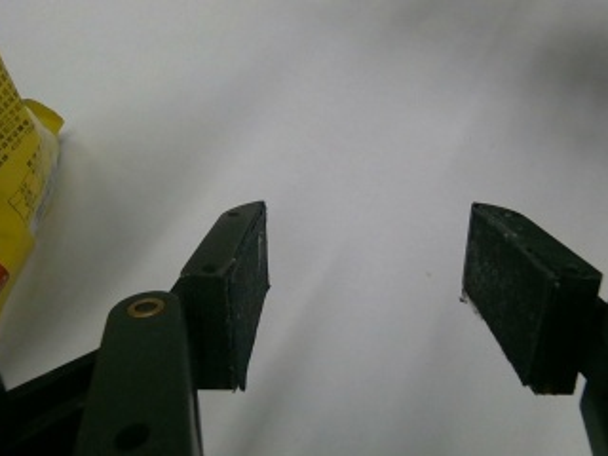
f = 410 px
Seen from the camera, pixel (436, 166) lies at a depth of 21.9 cm.
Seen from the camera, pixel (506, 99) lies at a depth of 25.0 cm.
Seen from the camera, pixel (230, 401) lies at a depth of 15.4 cm.
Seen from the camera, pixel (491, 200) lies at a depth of 21.4 cm.
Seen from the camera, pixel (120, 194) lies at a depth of 18.6 cm.
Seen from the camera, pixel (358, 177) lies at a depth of 20.8 cm.
